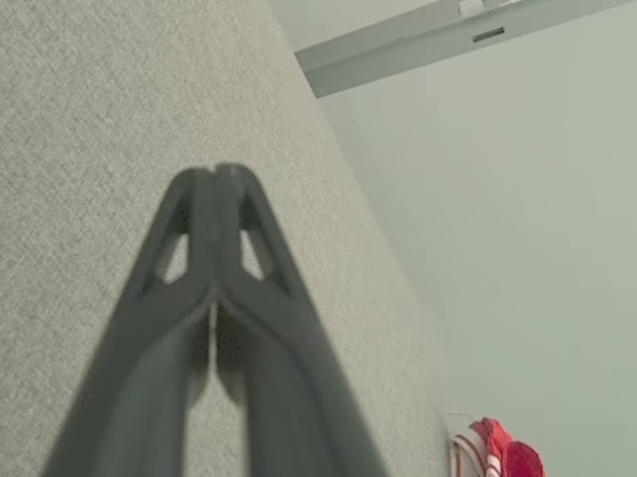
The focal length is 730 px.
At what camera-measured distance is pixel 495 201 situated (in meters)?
0.98

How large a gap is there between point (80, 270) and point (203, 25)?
6.77 inches

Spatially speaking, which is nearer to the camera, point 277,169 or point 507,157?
point 277,169

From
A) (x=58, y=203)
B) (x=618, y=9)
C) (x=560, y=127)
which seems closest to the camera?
(x=58, y=203)

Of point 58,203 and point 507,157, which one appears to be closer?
point 58,203

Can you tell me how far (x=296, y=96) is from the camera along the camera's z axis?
1.556 feet

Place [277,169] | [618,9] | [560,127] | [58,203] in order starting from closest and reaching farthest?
1. [58,203]
2. [277,169]
3. [618,9]
4. [560,127]

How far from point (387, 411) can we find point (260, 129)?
0.20 meters

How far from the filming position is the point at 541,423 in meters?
1.26

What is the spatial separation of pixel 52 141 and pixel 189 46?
4.84 inches

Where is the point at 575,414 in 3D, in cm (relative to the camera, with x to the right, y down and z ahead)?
(39.3, 26.9, 123.9)

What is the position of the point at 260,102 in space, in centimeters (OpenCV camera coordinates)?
(-3.2, -7.6, 39.8)

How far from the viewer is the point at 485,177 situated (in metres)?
0.95

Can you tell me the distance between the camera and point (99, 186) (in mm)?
245

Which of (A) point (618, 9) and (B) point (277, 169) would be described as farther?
(A) point (618, 9)

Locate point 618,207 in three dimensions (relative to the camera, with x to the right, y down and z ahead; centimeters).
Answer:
(36.7, -4.3, 96.5)

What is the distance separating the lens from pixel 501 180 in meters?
0.95

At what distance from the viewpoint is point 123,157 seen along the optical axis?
26.0 centimetres

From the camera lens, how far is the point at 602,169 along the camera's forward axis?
3.049ft

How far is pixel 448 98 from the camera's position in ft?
2.89

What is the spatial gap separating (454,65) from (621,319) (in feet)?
1.53

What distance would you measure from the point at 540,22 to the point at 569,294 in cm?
41.7

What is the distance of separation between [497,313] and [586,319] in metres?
0.12
